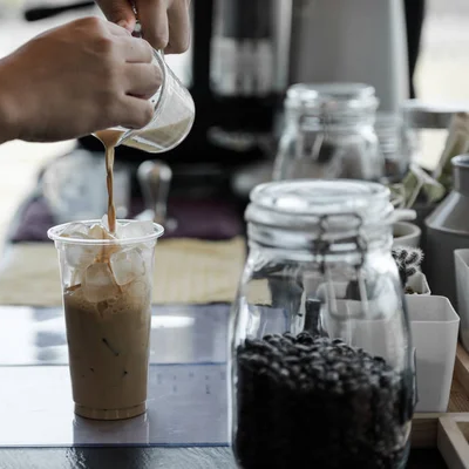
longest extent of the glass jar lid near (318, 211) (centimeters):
10
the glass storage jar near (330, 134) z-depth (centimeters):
162
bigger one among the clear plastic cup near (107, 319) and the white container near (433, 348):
clear plastic cup
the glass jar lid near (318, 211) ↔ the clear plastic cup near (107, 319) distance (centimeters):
23
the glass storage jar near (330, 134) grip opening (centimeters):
12
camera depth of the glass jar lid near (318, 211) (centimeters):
93
